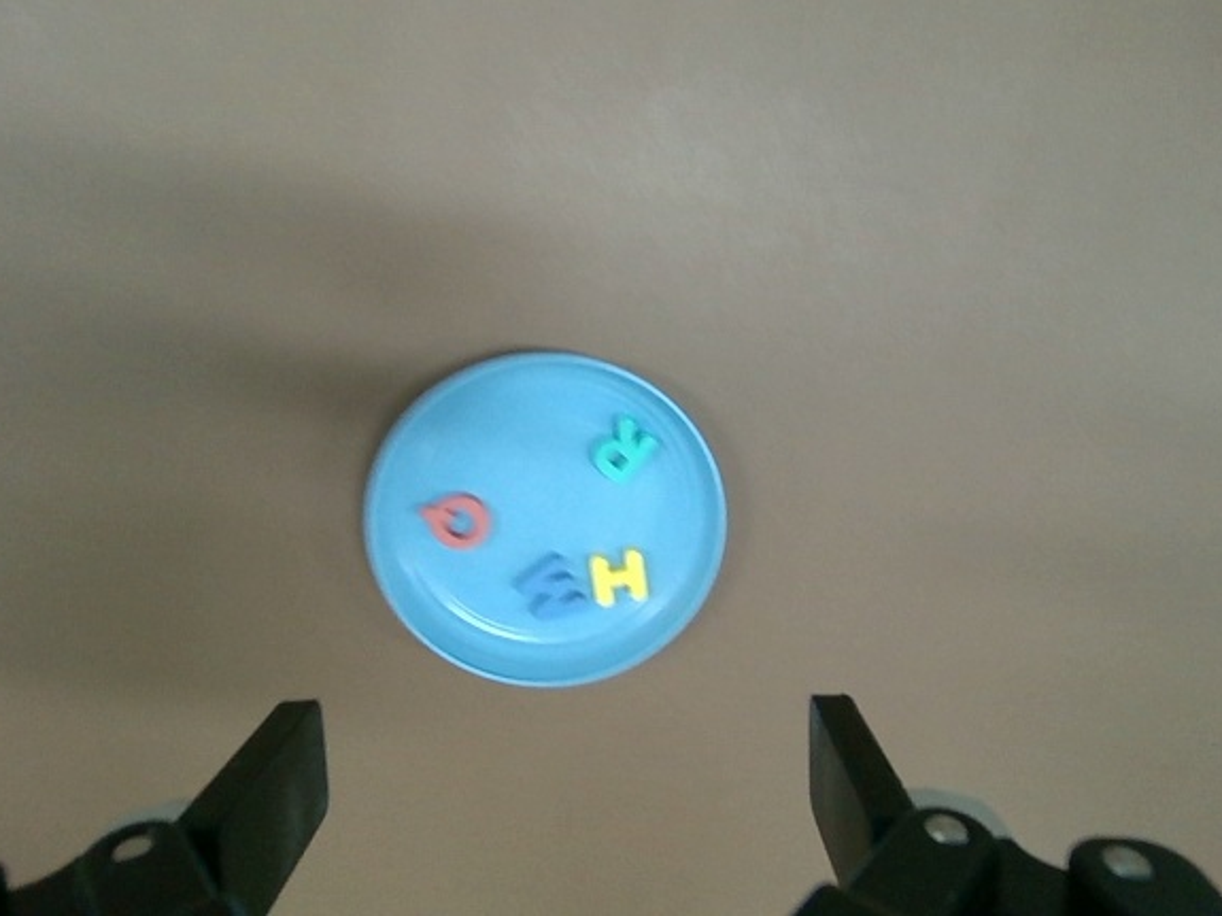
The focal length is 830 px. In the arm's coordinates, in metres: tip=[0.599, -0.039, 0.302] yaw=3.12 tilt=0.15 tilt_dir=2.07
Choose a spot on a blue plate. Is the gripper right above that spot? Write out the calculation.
Blue plate: pixel (545, 506)
Where the gripper would land: (556, 385)
Offset right in the picture ≈ -0.008 m
Offset up in the picture ≈ -0.072 m
Picture right, in the arm's axes = (cos(yaw), sin(yaw)) = (cos(3.12), sin(3.12)) = (-1.000, 0.022)
Picture up, in the arm's axes = (-sin(yaw), cos(yaw)) = (-0.022, -1.000)
Move = offset right × picture right + offset up × picture up = -0.008 × (-1.000, 0.022) + (-0.072) × (-0.022, -1.000) = (0.010, 0.072) m
Target = tip + move = (0.599, -0.039) + (0.010, 0.072) = (0.609, 0.033) m
Distance to move = √(0.010² + 0.072²) = 0.073 m
Lined up (within 0.02 m)? 0.073 ≥ 0.02, so no
